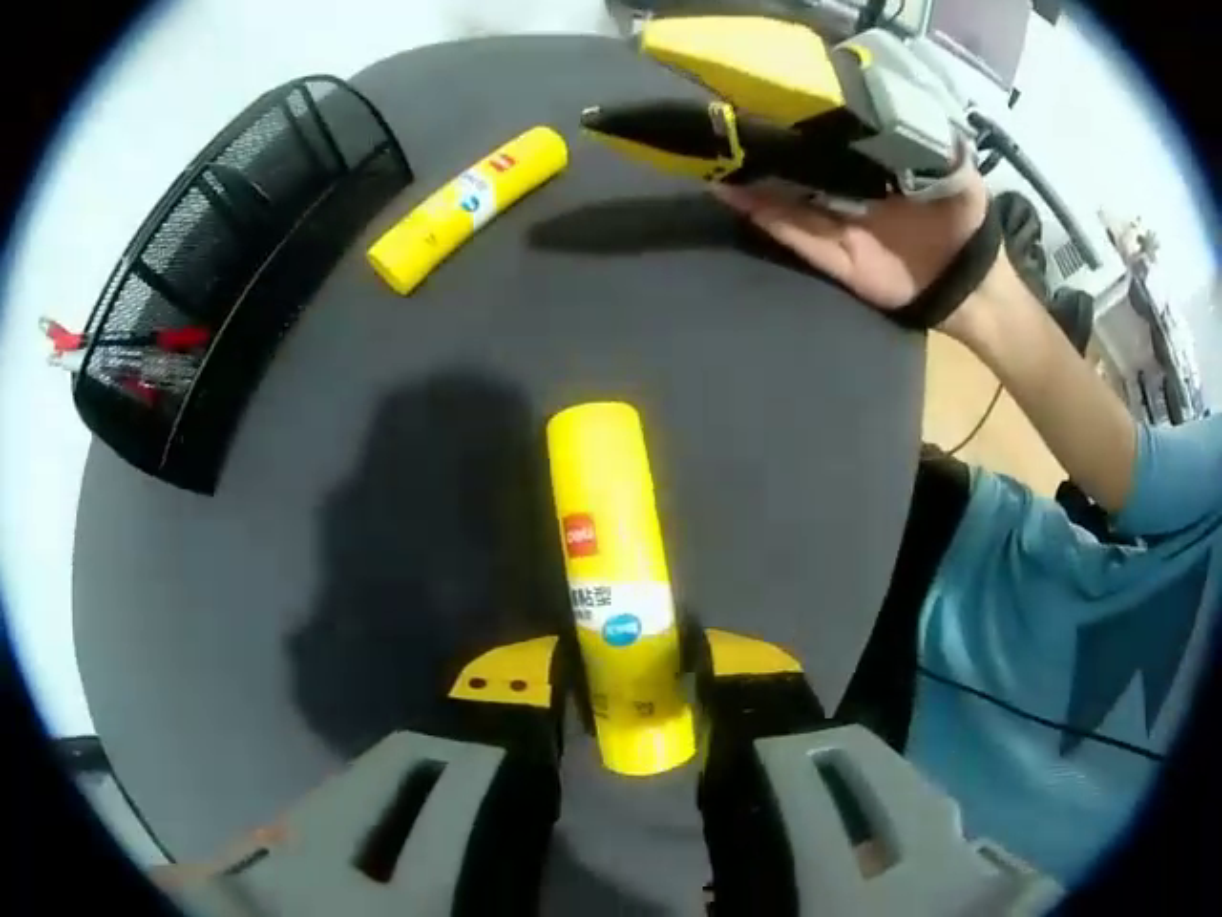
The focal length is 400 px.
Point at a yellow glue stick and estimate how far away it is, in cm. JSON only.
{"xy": [615, 574], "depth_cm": 10.8}
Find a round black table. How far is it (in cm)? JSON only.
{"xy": [802, 459], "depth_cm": 14.4}
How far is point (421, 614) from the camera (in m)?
0.127
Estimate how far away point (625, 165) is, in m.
0.186
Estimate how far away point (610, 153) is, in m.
0.189
